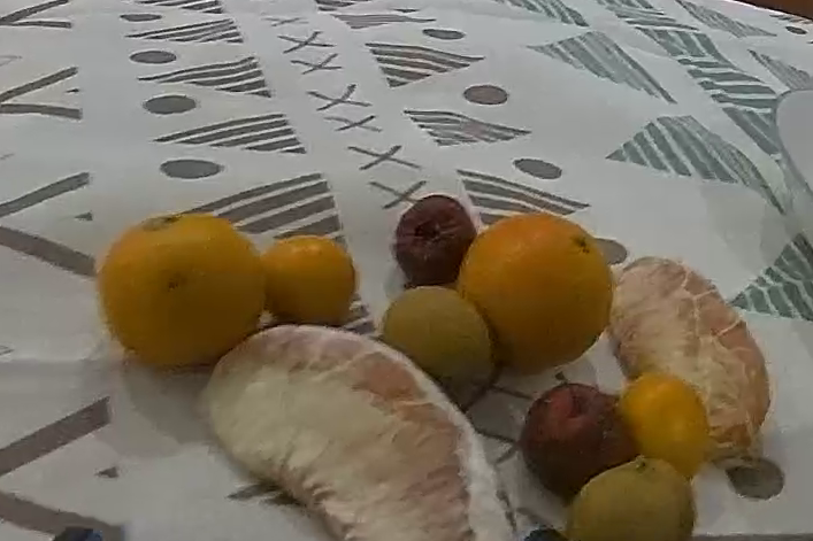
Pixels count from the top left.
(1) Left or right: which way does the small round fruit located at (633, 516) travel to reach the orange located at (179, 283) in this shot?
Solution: left
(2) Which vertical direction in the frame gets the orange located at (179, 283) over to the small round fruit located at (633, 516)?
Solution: down
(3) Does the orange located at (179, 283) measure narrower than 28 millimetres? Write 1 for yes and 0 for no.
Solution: 0
